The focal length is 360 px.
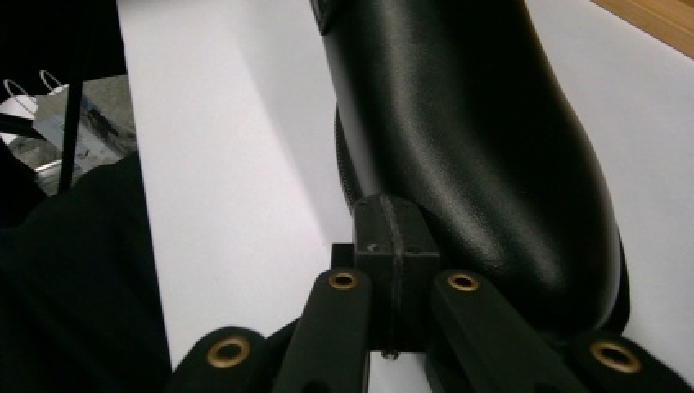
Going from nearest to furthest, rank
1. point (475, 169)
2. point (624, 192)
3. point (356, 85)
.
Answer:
point (475, 169)
point (356, 85)
point (624, 192)

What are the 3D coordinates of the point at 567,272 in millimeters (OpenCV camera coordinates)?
(50, 17, 80)

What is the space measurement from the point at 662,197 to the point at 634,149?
25mm

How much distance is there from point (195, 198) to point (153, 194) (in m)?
0.025

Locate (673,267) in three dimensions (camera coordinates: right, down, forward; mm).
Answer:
(123, 27, 133)

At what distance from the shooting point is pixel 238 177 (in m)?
0.183

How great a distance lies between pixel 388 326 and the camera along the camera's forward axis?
0.080 metres

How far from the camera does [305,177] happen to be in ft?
0.579

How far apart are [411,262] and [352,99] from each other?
0.224 ft

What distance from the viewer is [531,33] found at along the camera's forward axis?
0.379 ft

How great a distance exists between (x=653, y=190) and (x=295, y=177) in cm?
15.8

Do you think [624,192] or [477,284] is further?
[624,192]

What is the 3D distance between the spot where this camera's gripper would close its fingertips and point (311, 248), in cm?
5.2

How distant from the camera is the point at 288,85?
0.707 ft

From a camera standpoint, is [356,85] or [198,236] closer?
[356,85]

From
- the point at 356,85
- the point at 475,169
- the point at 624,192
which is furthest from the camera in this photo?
the point at 624,192

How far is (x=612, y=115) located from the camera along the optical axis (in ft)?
0.562

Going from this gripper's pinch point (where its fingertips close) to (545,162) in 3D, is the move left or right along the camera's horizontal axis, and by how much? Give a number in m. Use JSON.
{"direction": "right", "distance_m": 0.042}

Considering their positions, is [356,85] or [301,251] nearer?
[356,85]

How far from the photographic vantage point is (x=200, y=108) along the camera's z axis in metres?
0.216

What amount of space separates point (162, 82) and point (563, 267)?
24.8 cm

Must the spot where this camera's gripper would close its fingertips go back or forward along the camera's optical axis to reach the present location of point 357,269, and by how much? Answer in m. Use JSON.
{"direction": "back", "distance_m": 0.034}

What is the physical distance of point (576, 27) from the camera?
20.7 cm

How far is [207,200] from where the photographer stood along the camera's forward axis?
178 millimetres

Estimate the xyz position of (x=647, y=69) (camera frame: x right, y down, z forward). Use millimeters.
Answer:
(156, -66, 183)

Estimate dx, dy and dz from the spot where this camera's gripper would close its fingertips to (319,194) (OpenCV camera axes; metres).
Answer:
(-0.021, -0.008, 0.058)
